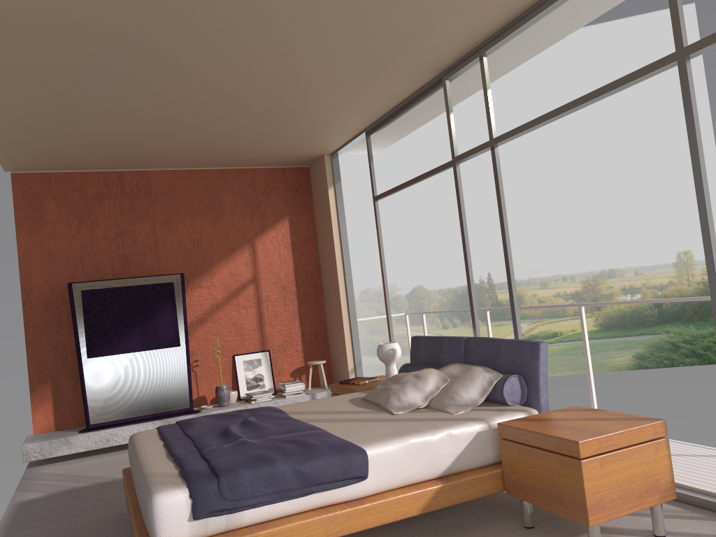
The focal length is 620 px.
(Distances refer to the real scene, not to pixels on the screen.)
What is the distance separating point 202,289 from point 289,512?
16.0 feet

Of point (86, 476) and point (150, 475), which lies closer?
point (150, 475)

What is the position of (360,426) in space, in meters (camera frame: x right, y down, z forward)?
(0.01, 0.95, 3.72)

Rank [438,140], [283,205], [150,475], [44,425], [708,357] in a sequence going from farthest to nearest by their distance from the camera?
[438,140], [708,357], [283,205], [44,425], [150,475]

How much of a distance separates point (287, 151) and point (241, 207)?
1.00 meters

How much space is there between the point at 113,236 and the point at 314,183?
8.38ft

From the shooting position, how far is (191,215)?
7569 millimetres

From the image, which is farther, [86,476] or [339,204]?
[339,204]

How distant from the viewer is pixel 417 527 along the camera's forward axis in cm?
353

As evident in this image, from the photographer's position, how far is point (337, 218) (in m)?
7.69

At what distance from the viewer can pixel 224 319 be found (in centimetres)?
761

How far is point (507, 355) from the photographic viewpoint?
4.07 meters

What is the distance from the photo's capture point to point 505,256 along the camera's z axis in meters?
4.77

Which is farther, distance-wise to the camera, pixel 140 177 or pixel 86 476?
pixel 140 177

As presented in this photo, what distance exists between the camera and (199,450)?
3.49m

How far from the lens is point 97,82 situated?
15.2 feet

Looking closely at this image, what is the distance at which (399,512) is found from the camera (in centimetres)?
317

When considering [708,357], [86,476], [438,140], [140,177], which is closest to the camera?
[86,476]

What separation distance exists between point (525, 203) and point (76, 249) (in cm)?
1906

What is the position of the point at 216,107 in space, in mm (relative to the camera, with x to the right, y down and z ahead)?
(-1255, -1429, 5496)

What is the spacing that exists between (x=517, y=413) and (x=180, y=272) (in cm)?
498

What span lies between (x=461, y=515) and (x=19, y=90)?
430 centimetres

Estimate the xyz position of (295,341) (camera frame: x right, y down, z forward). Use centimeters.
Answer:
(-80, 94, 794)
